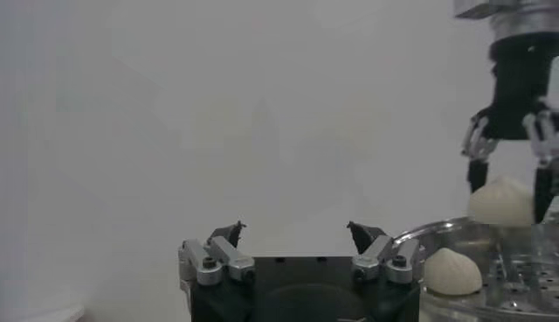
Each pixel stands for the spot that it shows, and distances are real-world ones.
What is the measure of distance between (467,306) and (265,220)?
0.47 meters

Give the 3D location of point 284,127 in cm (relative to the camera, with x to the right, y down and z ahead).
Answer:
(0.8, -8.0, 66.6)

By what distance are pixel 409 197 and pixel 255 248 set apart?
38.9cm

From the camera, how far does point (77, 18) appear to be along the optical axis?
0.62m

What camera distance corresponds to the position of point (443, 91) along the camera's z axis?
682 millimetres

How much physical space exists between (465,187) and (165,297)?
0.77 m

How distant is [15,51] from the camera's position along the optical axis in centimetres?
62.0

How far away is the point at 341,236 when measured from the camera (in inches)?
27.15

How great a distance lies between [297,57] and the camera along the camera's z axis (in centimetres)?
65.8

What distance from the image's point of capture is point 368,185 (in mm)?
685

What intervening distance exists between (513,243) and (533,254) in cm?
2.5

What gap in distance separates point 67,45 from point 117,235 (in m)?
0.44

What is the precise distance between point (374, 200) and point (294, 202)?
191mm

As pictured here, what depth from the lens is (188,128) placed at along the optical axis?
0.65 meters

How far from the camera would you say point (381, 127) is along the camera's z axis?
67.8cm

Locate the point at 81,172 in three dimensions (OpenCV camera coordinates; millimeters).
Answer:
(-453, 24, 647)

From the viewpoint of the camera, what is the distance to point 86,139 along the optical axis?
64.3 cm

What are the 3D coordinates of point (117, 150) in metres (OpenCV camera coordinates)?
(-0.371, -0.028, 0.648)
